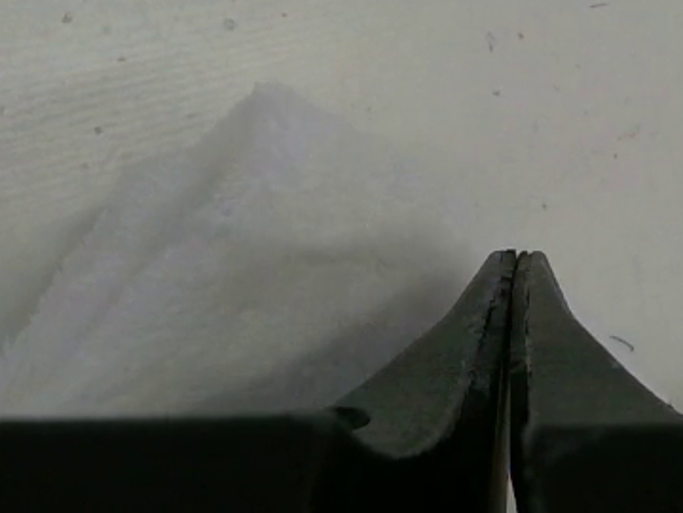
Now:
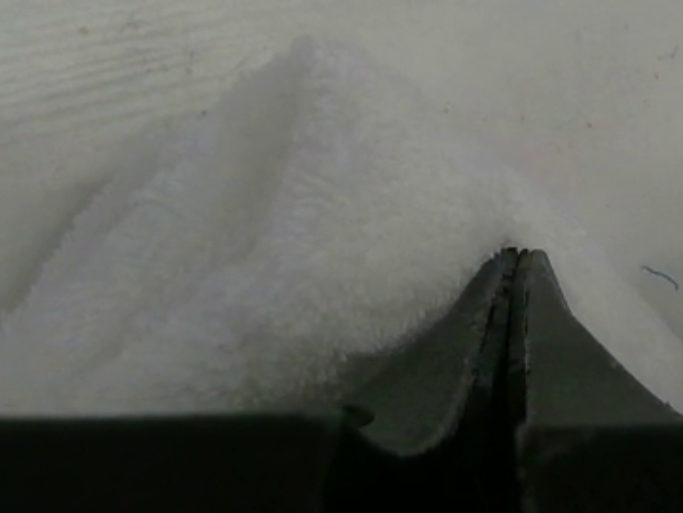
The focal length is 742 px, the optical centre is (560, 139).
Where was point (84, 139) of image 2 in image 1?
[83, 254]
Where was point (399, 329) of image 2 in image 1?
hidden
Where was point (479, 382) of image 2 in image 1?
on the gripper
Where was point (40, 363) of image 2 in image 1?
hidden
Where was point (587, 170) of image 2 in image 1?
[540, 247]
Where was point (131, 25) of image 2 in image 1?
[124, 158]
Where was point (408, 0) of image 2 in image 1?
[369, 111]
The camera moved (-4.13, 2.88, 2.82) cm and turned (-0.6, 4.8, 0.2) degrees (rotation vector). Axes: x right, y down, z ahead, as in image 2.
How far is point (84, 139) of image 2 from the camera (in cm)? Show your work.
Same point in image 1: (83, 254)
Lens distortion: too large to triangulate
Depth by eye ≈ 15.4 cm
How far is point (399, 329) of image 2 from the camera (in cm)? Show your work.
Same point in image 1: hidden, so can't triangulate
Depth by eye ≈ 12.4 cm
